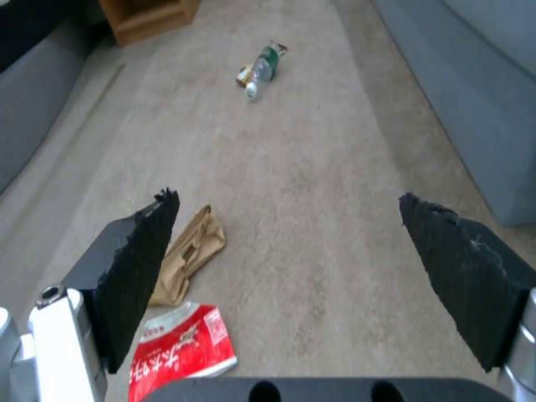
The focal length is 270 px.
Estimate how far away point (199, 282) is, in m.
0.496
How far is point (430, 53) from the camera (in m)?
0.566
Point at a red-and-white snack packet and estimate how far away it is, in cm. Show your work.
Location: (185, 342)
Endpoints: (132, 362), (226, 330)
Size in pixels = √((226 - 132)² + (362 - 330)²) = 99 px
Actual size ≈ 14.5 cm
Distance = focal length · actual size / size in pixels = 270 · 14.5 / 99 = 39.5 cm
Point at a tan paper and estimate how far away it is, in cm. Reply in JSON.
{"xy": [201, 239], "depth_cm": 51.5}
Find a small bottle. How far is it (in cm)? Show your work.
Location: (263, 70)
Endpoints: (248, 97), (275, 49)
Size in pixels = √((275 - 248)² + (97 - 49)²) = 55 px
Actual size ≈ 15.7 cm
Distance = focal length · actual size / size in pixels = 270 · 15.7 / 55 = 77.1 cm
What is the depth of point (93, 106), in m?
1.058
